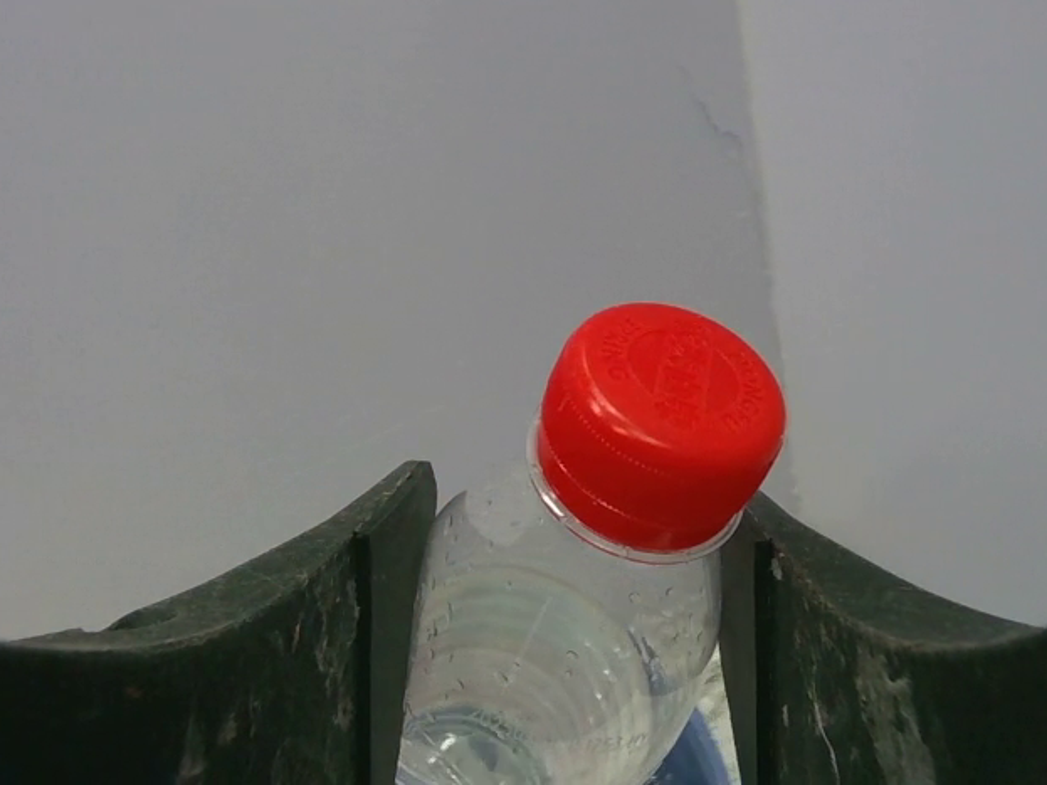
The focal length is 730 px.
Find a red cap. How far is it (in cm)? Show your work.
Location: (664, 407)
Endpoints: (597, 533), (714, 323)
Apparent size = √((714 − 597)² + (533 − 323)²) = 240 px
Real size ≈ 3.7 cm
Distance = focal length × real size / apparent size = 730 × 3.7 / 240 = 11.3 cm
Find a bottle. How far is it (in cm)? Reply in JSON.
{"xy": [570, 595], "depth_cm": 11.8}
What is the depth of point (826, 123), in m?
0.409
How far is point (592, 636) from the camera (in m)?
0.119
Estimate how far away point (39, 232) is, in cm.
33.8
